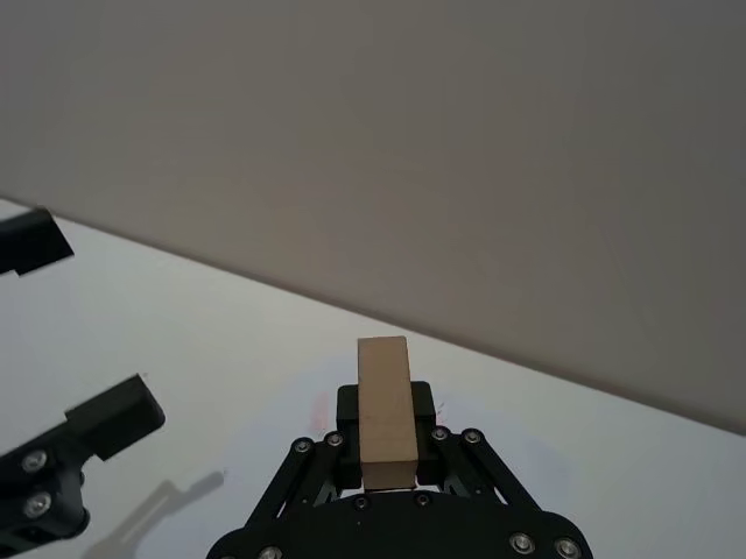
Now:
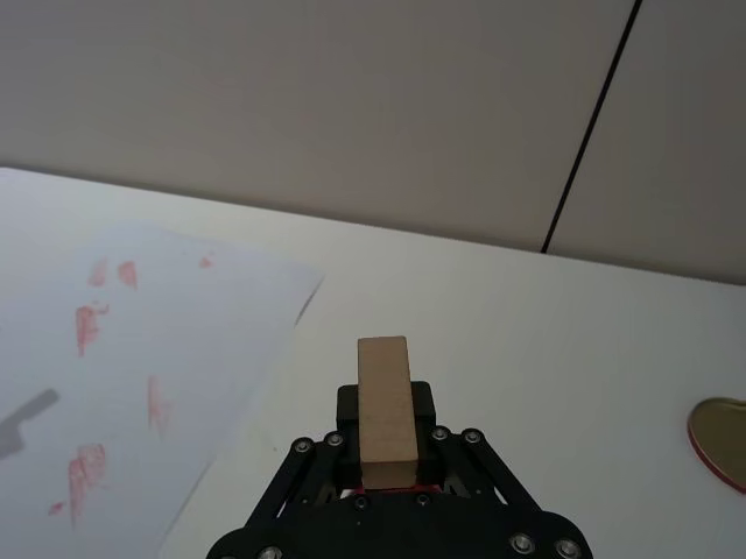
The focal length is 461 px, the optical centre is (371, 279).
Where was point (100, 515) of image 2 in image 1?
out of view
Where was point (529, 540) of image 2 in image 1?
on the gripper
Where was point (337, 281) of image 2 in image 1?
[590, 476]
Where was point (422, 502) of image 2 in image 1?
on the gripper
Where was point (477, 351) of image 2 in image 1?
out of view
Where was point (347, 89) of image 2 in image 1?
[636, 256]
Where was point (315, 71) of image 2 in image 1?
[599, 234]
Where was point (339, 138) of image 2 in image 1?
[606, 302]
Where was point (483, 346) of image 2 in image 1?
out of view
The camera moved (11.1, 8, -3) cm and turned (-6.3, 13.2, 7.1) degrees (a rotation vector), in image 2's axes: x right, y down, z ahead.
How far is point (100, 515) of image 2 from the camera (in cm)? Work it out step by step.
In image 1: out of view, so can't triangulate
Depth ≈ 24.0 cm
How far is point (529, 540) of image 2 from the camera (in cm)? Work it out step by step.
In image 1: it moves with the camera, so can't triangulate
Depth ≈ 10.1 cm
